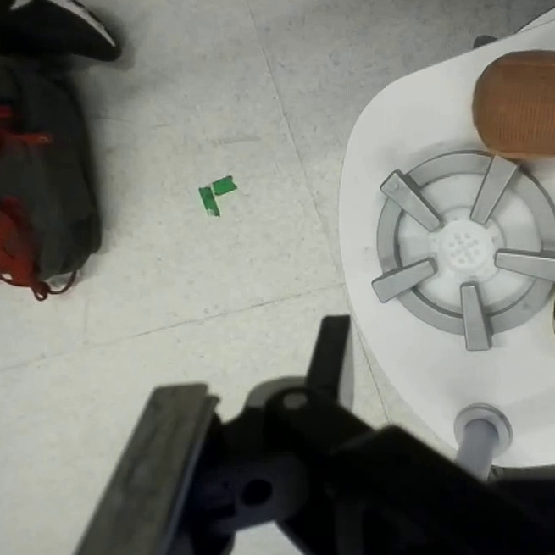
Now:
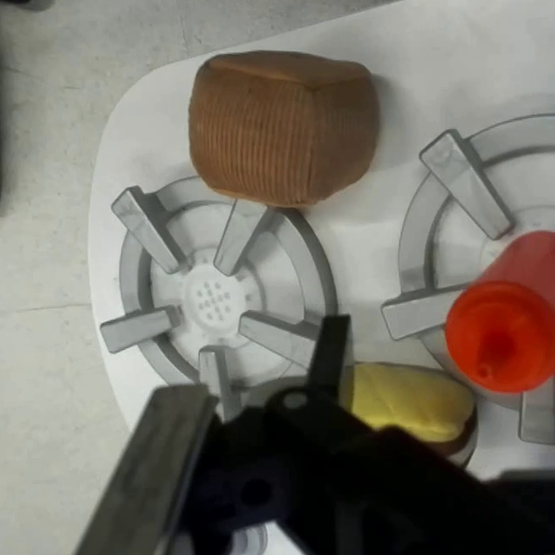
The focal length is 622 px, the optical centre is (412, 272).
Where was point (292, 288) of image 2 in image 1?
[528, 228]
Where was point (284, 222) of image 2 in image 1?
[521, 177]
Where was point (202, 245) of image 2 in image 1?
[448, 208]
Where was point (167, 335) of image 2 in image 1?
[417, 285]
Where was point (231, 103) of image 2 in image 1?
[529, 88]
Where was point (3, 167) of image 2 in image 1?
[103, 207]
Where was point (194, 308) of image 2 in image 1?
[447, 257]
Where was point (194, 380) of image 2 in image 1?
[451, 313]
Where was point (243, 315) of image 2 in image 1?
[497, 252]
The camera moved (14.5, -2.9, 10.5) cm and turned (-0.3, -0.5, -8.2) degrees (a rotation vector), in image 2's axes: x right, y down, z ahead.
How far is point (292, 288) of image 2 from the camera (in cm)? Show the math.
Match in image 1: (528, 228)
Lens distortion: small
With the camera's turn undone = (528, 228) rotated by (0.3, 0.5, 8.2) degrees = (539, 242)
Shift in x = 539 − 292 = 247 px
Pixels from centre = 539 − 412 = 127 px
Depth = (focal length × move right − pixels from centre × move ahead) ÷ shift = (622 × 14.5 − 127 × 10.5) ÷ 247 = (9019 − 1333.5) ÷ 247 = 7685.5 ÷ 247 = 31.1 cm
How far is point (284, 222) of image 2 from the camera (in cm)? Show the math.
Match in image 1: (521, 177)
Lens distortion: small
With the camera's turn undone = (521, 177) rotated by (0.3, 0.5, 8.2) degrees = (539, 190)
Shift in x = 539 − 284 = 255 px
Pixels from centre = 539 − 412 = 127 px
Depth = (focal length × move right − pixels from centre × move ahead) ÷ shift = (622 × 14.5 − 127 × 10.5) ÷ 255 = (9019 − 1333.5) ÷ 255 = 7685.5 ÷ 255 = 30.1 cm
